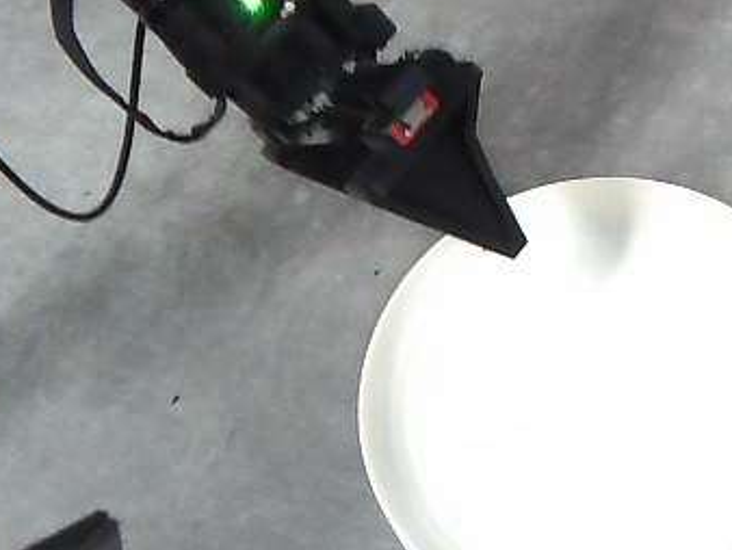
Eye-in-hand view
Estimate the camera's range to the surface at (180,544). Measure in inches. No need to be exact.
Approx. 18 in
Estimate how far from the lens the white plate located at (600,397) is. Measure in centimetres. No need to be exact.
Approx. 43 cm
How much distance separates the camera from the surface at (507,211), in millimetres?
Approx. 390 mm
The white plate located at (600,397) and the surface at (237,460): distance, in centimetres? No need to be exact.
Approx. 18 cm
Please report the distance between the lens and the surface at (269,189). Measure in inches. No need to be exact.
Approx. 23 in
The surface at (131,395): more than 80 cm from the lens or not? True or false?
False
